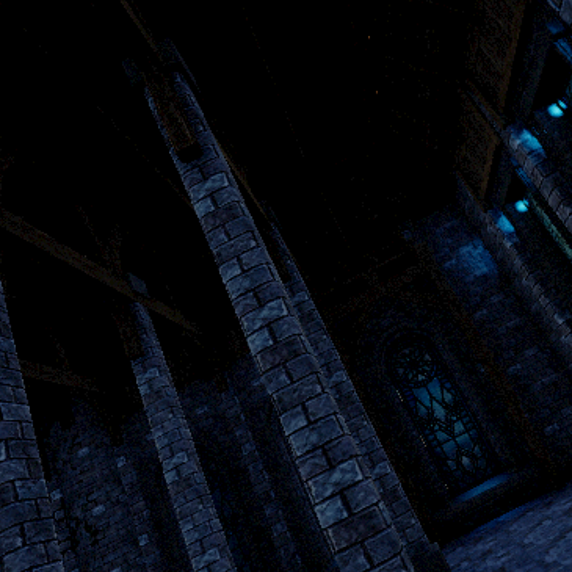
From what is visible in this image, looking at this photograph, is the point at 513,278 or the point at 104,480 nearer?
the point at 513,278

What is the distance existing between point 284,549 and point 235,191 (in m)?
8.98

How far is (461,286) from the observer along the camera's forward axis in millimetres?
12110

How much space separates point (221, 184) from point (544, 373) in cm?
911

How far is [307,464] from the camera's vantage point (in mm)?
4285

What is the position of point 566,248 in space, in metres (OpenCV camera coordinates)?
(5.38, -0.72, 9.08)

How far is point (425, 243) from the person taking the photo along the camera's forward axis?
12.2 metres

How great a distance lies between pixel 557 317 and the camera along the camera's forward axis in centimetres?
975

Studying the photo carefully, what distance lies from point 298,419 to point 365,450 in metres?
3.99

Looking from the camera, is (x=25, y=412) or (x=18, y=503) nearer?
(x=18, y=503)

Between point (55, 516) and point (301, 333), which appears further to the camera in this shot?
point (55, 516)

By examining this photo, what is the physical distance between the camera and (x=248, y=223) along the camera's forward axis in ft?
17.4

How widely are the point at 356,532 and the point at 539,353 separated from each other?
8.90 m

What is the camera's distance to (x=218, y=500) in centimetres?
1243

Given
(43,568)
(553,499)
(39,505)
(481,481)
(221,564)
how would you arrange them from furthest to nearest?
(481,481) → (553,499) → (221,564) → (39,505) → (43,568)

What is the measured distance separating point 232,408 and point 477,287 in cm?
677

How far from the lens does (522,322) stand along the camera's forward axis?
1142 centimetres

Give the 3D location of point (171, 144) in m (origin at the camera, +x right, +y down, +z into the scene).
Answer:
(-1.25, -1.59, 5.85)

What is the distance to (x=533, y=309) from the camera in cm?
1105

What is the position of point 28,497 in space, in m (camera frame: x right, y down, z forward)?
(-2.44, 2.04, 5.08)

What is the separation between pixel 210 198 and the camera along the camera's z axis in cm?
547

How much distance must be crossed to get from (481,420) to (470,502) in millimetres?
1773

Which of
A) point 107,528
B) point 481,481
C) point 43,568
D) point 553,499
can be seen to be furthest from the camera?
point 107,528
